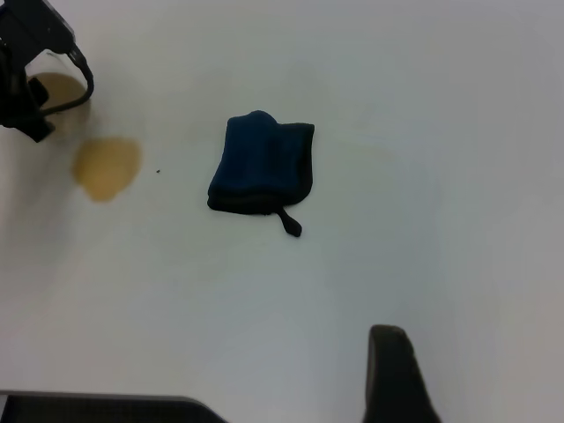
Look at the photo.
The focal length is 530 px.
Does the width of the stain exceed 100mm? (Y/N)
N.

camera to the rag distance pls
564mm or so.

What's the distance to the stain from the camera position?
I'd estimate 605mm.

